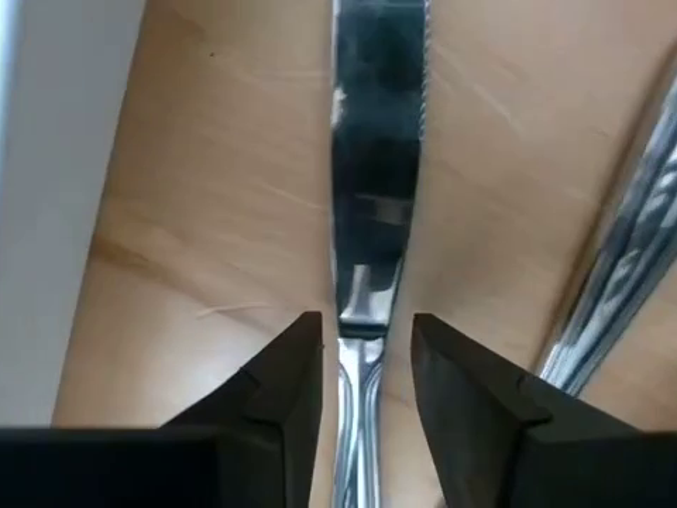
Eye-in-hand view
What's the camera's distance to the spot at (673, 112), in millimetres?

Around 91 mm.

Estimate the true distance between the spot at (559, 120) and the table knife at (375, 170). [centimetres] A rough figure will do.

roughly 4 cm

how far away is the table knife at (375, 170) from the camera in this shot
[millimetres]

It's 97 mm away.

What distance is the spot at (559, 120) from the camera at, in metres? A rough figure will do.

0.09 m, roughly.

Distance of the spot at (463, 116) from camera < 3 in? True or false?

false

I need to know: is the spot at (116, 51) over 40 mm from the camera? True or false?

true

